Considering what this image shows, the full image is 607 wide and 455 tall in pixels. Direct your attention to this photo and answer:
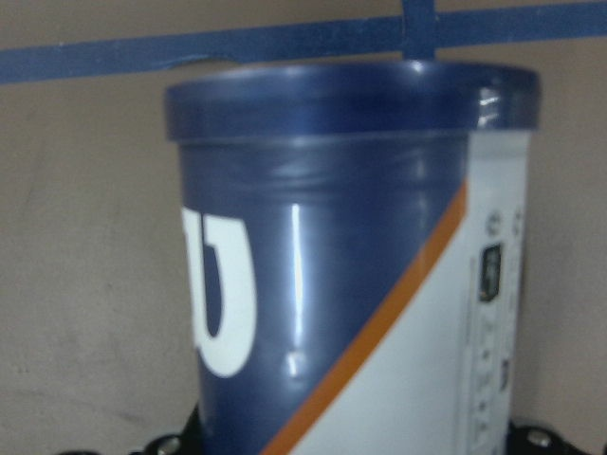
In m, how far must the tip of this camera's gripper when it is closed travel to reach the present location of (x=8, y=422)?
0.12

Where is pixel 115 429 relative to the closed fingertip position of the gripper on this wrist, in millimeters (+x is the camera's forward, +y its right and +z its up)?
(1, -82, -16)

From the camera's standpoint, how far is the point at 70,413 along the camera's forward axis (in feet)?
0.52

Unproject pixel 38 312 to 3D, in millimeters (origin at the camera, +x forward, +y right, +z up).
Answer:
(151, -92, -29)

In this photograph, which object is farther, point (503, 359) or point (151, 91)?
point (151, 91)

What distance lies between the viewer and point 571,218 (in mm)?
142

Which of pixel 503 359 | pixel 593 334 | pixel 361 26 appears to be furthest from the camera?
pixel 593 334

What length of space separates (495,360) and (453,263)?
0.03 m

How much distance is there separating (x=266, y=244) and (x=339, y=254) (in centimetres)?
1.3

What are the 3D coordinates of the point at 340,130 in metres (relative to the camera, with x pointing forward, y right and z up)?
(0.070, 0.006, 0.016)

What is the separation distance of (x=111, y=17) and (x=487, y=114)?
4.40 inches

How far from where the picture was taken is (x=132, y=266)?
0.15m

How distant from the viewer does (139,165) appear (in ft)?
0.46

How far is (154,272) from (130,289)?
1.1cm

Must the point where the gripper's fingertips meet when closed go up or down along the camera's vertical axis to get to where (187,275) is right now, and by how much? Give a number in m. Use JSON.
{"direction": "up", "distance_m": 0.042}

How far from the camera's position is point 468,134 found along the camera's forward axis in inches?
2.95

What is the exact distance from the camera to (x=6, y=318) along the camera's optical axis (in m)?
0.15

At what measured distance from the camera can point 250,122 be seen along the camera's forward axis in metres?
0.07

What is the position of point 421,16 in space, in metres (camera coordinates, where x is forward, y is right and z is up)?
(0.129, 0.034, 0.062)

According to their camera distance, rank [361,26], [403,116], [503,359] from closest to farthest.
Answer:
[403,116], [503,359], [361,26]

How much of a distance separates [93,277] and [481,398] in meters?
0.12

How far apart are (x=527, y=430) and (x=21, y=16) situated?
181 mm

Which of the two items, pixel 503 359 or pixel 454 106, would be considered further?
pixel 503 359

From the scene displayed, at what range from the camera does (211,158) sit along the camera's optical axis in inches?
3.09

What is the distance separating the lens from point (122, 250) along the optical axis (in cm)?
14.6

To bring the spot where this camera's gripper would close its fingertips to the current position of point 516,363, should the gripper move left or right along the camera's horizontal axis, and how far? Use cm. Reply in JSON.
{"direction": "right", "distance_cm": 6.1}

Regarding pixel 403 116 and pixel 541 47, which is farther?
pixel 541 47
